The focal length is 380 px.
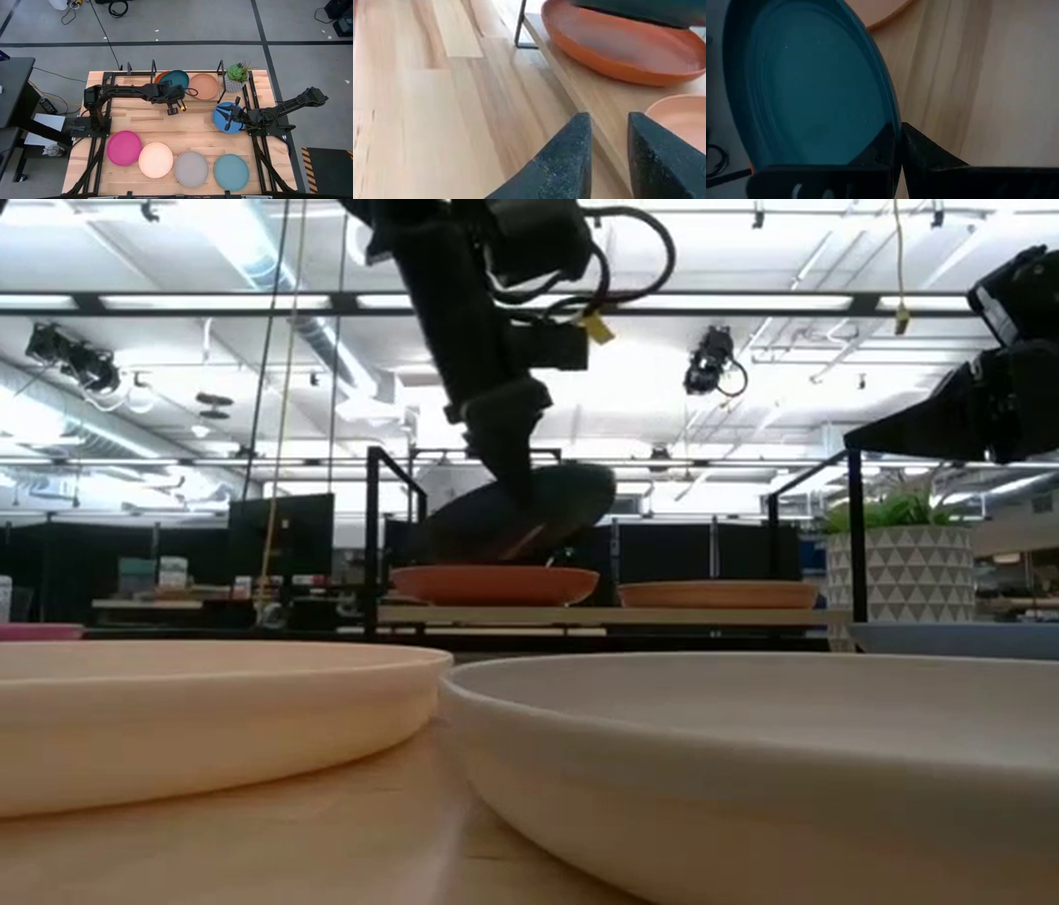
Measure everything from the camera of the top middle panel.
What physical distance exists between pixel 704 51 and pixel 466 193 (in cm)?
29.6

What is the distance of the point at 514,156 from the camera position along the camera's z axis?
32.2 centimetres

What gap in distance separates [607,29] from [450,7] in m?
0.234

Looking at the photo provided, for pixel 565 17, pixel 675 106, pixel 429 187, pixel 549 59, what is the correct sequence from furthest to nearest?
1. pixel 565 17
2. pixel 549 59
3. pixel 675 106
4. pixel 429 187

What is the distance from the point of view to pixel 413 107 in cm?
34.9

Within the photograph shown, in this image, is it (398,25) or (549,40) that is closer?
(549,40)

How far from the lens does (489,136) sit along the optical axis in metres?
0.337

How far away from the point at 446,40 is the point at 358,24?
0.099 meters

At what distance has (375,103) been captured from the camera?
0.344 meters

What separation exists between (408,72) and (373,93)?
4.6 cm

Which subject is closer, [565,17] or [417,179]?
[417,179]

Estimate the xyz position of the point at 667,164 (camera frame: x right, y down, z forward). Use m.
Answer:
(0.026, 0.012, 0.070)

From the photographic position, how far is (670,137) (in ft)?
0.275

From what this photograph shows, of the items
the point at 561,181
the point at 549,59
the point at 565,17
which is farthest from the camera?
the point at 565,17

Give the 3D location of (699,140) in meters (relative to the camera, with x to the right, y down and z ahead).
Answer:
(0.148, 0.036, 0.315)

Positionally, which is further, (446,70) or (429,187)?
(446,70)

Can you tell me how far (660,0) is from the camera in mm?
293

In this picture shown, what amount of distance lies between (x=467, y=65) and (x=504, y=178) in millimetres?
167

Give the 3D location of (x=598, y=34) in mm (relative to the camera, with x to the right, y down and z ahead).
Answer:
(80, -75, 424)

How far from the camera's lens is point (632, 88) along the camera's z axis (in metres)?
0.355

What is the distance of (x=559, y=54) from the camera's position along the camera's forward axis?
1.248ft

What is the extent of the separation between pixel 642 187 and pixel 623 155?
198 mm

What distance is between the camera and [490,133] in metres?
0.340
